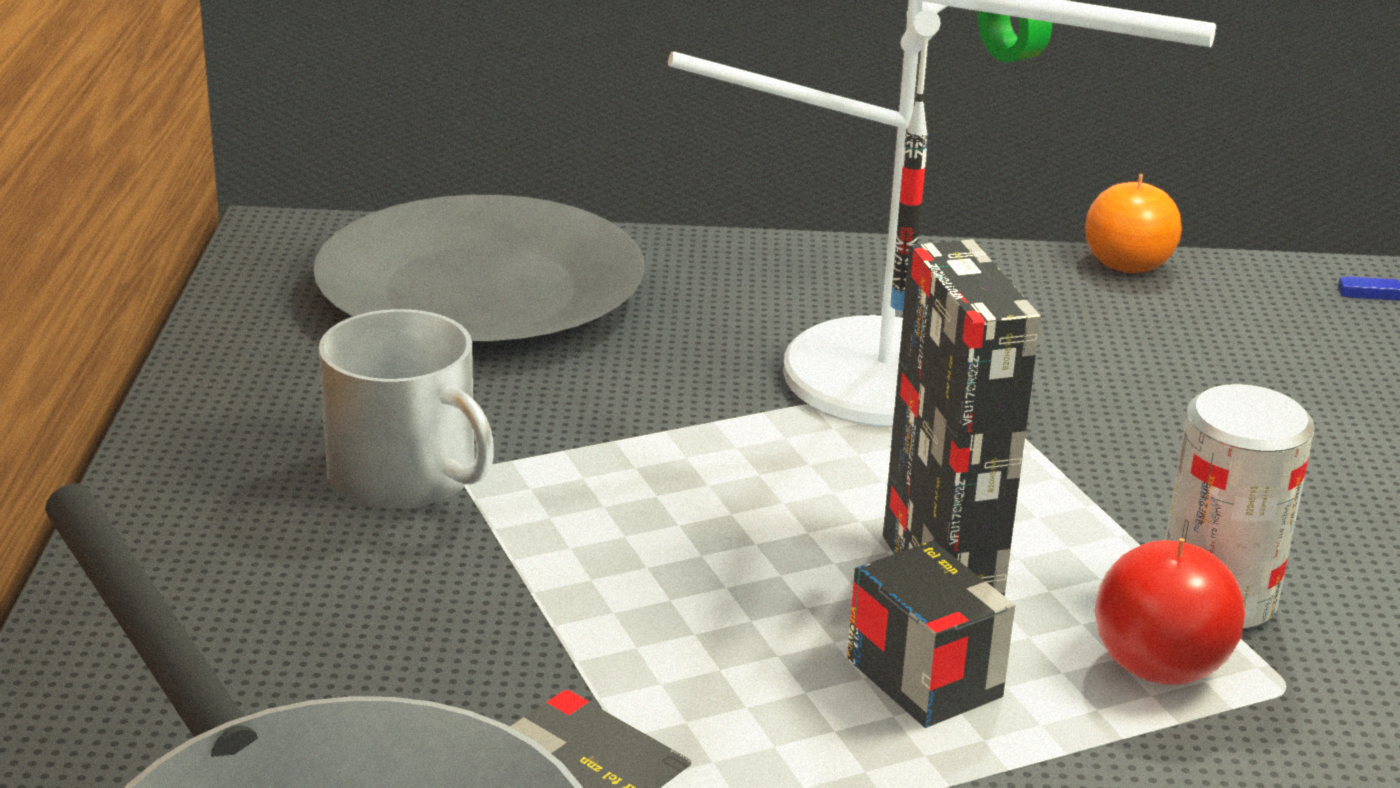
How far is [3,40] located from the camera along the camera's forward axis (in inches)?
43.91

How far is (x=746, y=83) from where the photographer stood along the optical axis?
49.29 inches

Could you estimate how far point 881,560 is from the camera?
1093 mm

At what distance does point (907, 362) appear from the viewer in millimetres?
1150

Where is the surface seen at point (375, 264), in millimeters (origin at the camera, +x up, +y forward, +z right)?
(91, 1486, -228)

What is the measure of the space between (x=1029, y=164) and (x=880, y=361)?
2357 millimetres

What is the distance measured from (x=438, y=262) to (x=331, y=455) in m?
0.297

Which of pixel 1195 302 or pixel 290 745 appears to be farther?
pixel 1195 302

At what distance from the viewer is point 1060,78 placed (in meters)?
4.019

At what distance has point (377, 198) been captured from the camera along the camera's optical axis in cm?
344.5

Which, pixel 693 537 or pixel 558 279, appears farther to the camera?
pixel 558 279

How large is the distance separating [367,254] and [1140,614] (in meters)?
0.656

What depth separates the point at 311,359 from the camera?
138.2cm

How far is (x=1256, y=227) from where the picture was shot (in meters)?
3.461

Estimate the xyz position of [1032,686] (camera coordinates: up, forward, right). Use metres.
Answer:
(-0.153, 1.103, 0.174)

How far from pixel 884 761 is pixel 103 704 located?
39.4cm

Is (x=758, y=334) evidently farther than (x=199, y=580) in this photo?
Yes
